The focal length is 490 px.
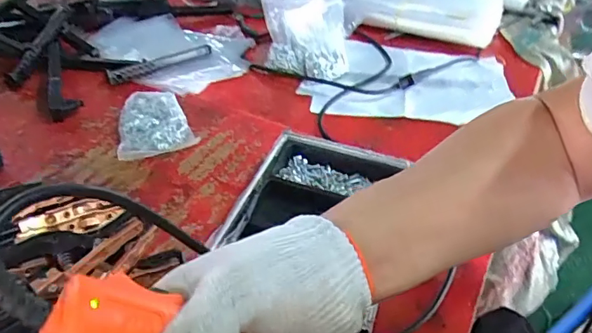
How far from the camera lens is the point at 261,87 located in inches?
28.60

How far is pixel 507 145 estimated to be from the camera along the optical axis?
344 mm

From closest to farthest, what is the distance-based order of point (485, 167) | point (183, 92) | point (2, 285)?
point (2, 285) → point (485, 167) → point (183, 92)

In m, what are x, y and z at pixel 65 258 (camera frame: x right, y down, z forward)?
(-0.185, 0.074, 0.389)

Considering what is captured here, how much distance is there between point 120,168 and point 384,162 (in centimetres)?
30.3

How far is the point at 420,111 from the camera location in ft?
2.318

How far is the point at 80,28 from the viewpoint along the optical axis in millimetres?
779

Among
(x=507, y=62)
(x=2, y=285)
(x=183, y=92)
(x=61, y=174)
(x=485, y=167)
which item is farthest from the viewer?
(x=507, y=62)

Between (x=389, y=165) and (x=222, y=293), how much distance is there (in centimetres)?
37.0

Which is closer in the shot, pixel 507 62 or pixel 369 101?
pixel 369 101

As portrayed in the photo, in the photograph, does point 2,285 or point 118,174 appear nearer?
point 2,285

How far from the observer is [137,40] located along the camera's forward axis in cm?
76.9

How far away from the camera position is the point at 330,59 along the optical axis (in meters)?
0.749

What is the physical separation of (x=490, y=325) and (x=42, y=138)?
1.809 ft

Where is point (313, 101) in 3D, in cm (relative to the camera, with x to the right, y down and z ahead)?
(2.5, -9.5, 71.8)

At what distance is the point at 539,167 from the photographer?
0.339 meters

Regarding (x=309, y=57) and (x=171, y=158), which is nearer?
(x=171, y=158)

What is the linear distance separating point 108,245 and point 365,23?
0.644 meters

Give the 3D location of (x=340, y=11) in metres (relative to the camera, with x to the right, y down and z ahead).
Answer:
(0.071, -0.250, 0.782)

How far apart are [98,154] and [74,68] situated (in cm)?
20.0

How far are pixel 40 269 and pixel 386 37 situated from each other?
2.275 ft

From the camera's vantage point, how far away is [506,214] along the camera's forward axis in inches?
12.76

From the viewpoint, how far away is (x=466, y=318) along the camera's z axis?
0.438 metres
